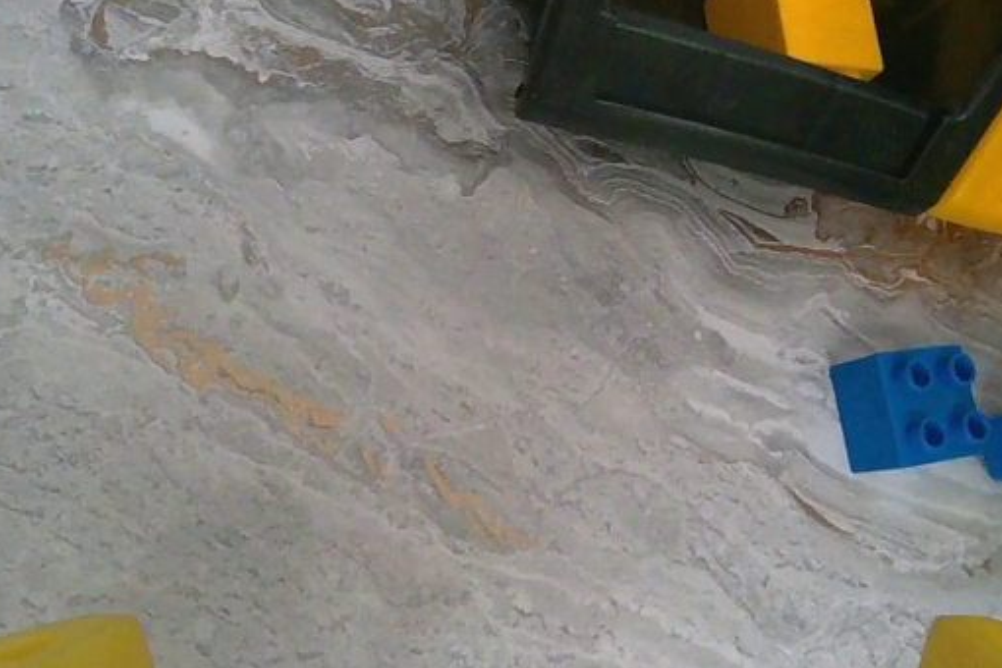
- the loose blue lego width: 3.5 cm
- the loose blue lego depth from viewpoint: 20.6 cm
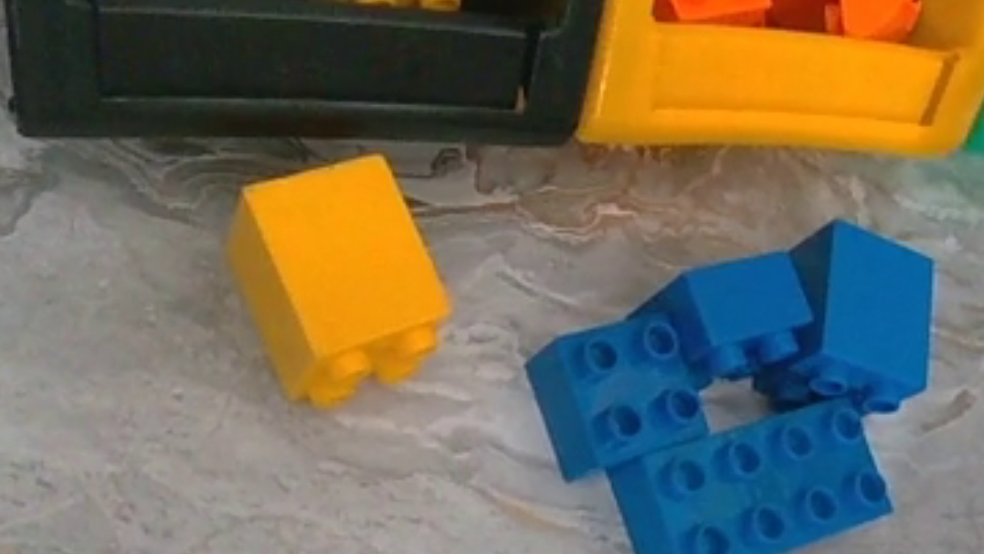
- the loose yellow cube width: 4.1 cm
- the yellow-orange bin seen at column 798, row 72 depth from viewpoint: 26.9 cm
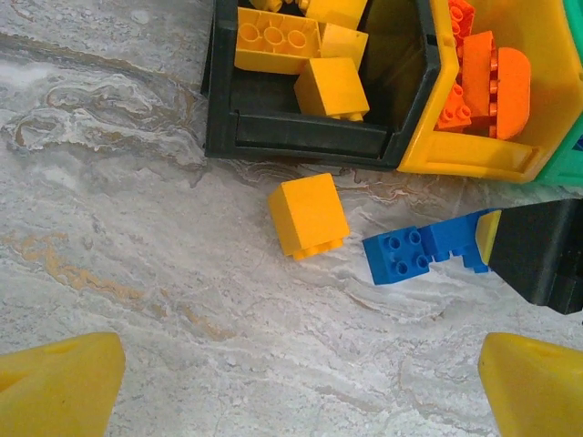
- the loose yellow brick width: 4.2 cm
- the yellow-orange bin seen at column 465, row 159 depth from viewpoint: 23.9 cm
